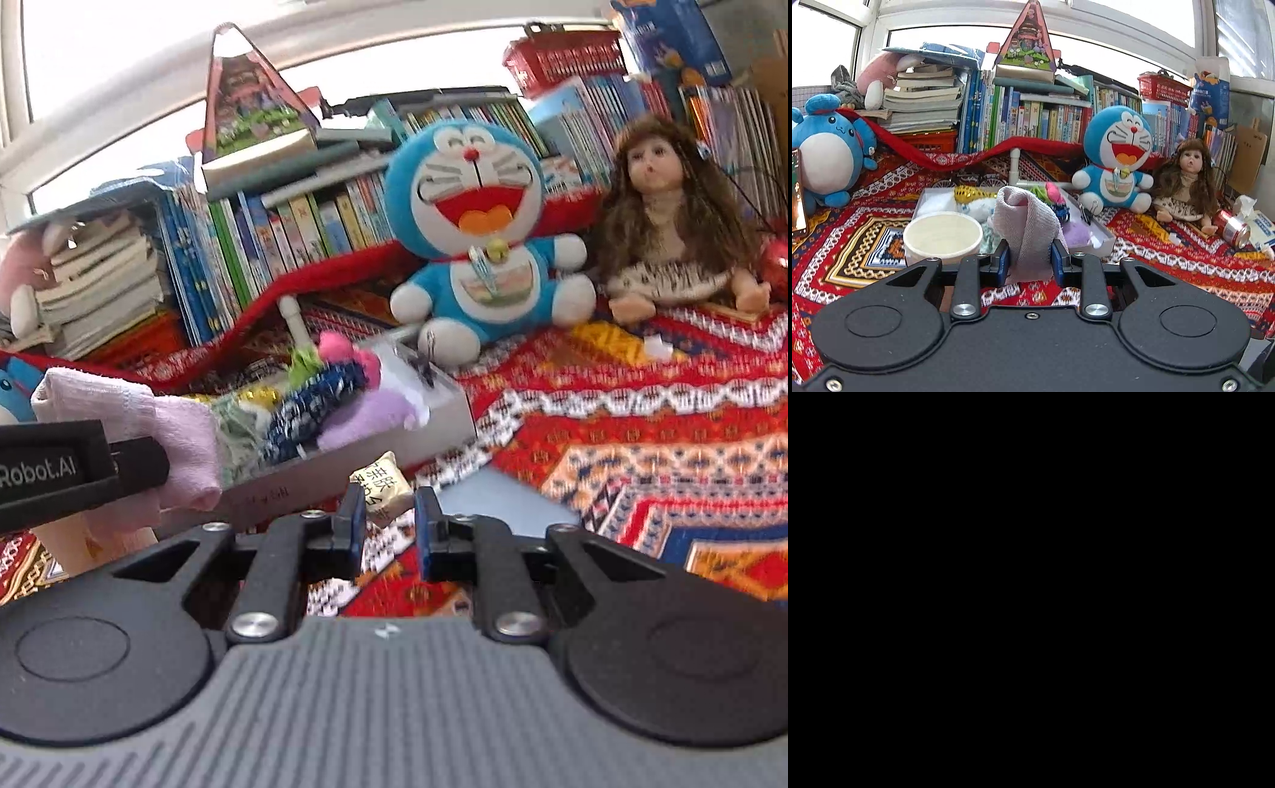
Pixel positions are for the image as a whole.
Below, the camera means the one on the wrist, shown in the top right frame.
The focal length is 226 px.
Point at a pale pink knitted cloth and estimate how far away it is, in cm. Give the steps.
Pixel: (1026, 229)
Endpoints: (1002, 238), (1060, 226)
Apparent size = sqrt((1060 - 1002)^2 + (238 - 226)^2) = 59 px
Physical size ≈ 3.7 cm
Depth = focal length * physical size / apparent size = 226 * 3.7 / 59 = 14.2 cm
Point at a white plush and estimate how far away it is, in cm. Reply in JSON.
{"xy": [978, 208], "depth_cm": 33.4}
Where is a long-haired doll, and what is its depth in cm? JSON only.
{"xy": [1187, 178], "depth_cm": 48.6}
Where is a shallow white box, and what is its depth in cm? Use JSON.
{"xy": [1103, 240], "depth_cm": 31.6}
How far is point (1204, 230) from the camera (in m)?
0.423
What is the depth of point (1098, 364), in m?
0.038
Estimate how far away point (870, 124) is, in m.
0.389
